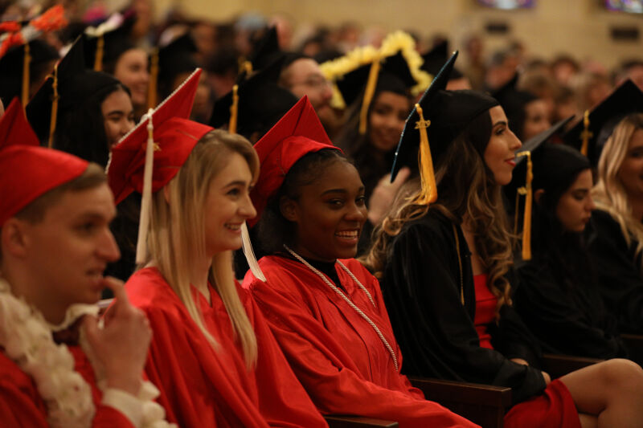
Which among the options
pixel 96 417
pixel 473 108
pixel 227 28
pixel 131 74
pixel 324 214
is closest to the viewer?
pixel 96 417

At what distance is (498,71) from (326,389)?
1306cm

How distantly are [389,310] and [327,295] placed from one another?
3.08ft

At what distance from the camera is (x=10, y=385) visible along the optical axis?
370cm

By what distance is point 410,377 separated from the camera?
661 cm

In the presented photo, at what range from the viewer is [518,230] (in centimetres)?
853

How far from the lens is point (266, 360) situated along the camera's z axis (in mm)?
5116

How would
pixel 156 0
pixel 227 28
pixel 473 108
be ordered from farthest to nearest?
pixel 156 0, pixel 227 28, pixel 473 108

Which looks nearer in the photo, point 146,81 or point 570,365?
point 570,365

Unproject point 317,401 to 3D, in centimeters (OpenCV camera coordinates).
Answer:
(-1, 63, 545)

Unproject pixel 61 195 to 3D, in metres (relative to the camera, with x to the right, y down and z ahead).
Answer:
(-0.62, -0.04, 3.85)

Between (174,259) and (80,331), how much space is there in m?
0.71

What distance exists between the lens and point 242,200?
495 cm

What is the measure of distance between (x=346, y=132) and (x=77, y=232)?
675 cm

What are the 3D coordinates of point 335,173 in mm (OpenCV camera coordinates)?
(51, -148, 5837)

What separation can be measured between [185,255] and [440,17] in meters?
22.7

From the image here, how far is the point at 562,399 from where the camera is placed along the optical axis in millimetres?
6726

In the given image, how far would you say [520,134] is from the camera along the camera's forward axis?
488 inches

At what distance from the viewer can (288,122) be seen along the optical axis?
5.96 metres

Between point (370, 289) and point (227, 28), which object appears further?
point (227, 28)

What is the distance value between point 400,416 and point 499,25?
22208 millimetres

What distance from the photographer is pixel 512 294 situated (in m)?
7.55

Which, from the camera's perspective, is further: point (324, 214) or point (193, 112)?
point (193, 112)
